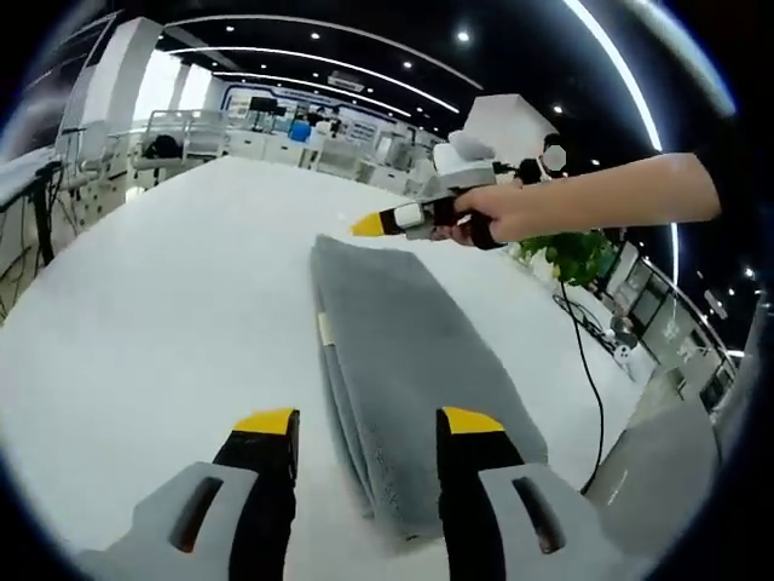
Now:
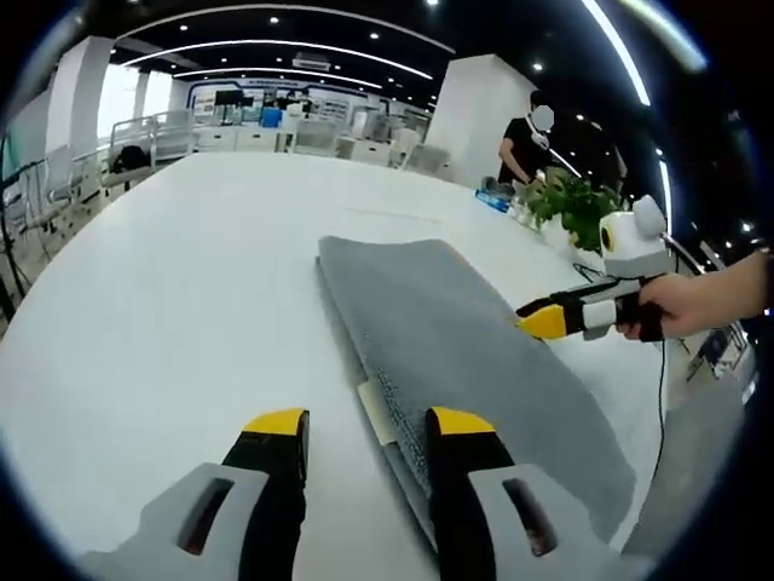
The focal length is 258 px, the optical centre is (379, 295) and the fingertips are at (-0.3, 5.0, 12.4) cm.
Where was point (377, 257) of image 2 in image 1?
[358, 261]
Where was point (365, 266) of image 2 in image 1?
[349, 270]
